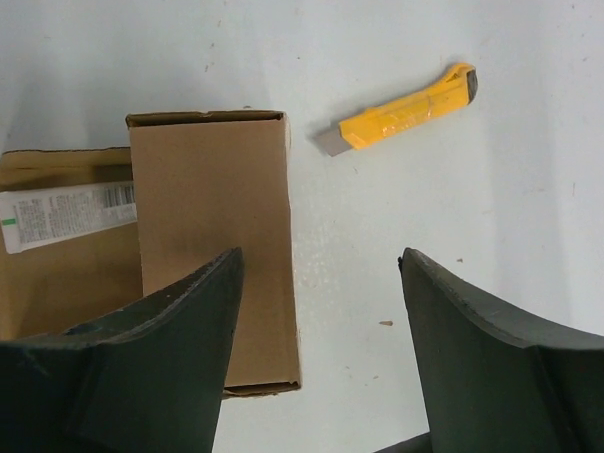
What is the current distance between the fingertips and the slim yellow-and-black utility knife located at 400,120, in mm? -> 165 mm.
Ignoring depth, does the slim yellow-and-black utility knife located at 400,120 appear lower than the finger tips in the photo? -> No.
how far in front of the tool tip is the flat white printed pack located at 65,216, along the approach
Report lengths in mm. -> 53 mm.
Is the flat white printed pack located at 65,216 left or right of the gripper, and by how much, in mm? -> Left 141 mm.
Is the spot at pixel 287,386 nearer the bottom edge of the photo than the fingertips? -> Yes.
